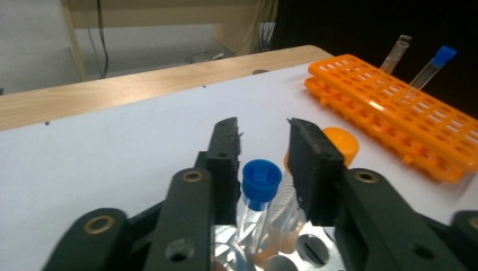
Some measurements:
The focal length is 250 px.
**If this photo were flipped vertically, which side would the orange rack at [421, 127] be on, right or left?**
right

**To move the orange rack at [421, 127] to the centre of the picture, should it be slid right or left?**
left

